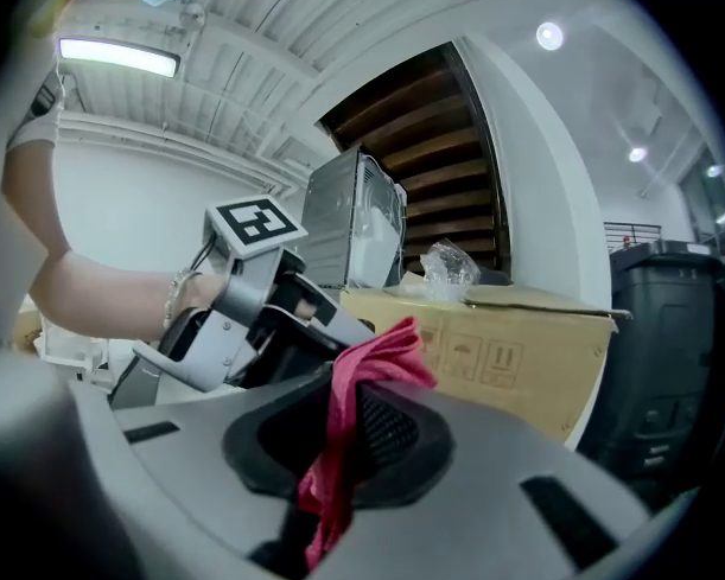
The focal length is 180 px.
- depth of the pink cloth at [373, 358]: 11 cm.
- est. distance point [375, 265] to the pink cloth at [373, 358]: 82 cm.
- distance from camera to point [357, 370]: 10 cm.
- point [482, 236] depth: 173 cm.
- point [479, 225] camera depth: 159 cm.
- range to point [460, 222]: 171 cm.
